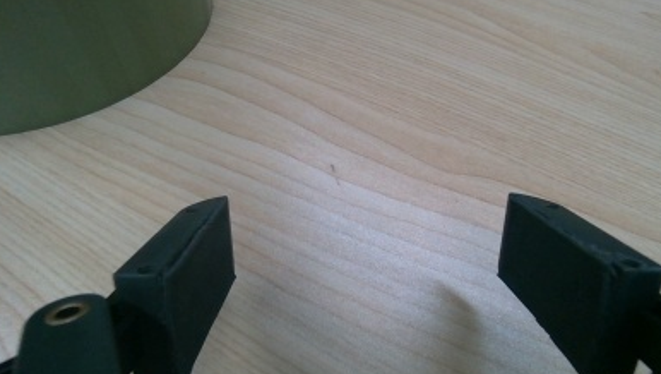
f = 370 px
Pixel x=190, y=60 is how far from the camera? Report lengths in inches. Round it. Don't use digits.
=> Seven inches.
What's the 3D distance pixel x=119, y=198 to pixel x=336, y=2? Report lengths in inches. Round it. Don't use digits.
=> Six inches.
How far is pixel x=411, y=52 away from pixel x=247, y=162? Report lengths in inches. Round it. Don't use digits.
=> Four inches.
Need to know if pixel x=336, y=2 is further from the camera than pixel x=519, y=127.
=> Yes.
What distance separates pixel x=119, y=198 from the camera? Report lengths in inches. Round it. Don't use digits.
=> Five inches.
Compare pixel x=129, y=273 with pixel x=247, y=162: which one is closer to the camera?
=> Pixel x=129, y=273.
Where along the depth axis is pixel x=411, y=52, counting from the camera? Report lengths in inches. Round it. Don't use digits.
=> Seven inches.
How far is pixel x=519, y=127 away from pixel x=190, y=60? Report lengths in inches. Round it. Don't use digits.
=> Six inches.
